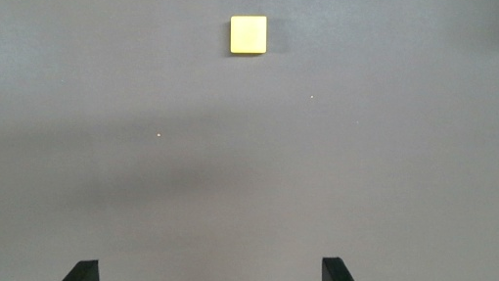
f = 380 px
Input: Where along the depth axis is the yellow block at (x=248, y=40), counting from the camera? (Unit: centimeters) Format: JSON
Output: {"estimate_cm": 52.9}
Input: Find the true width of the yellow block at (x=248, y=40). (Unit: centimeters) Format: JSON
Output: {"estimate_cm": 4.9}
